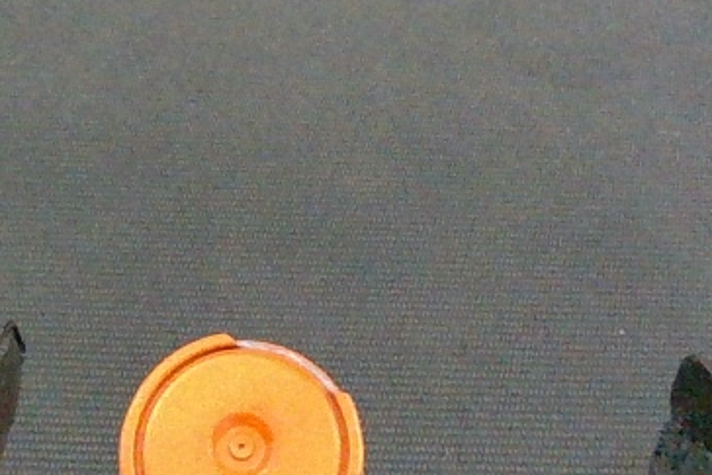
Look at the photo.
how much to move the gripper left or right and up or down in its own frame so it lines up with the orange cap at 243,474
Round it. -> Move 1 centimeter left and 5 centimeters down.
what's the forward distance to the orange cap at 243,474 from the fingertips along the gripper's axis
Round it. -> Estimated 2 centimeters.
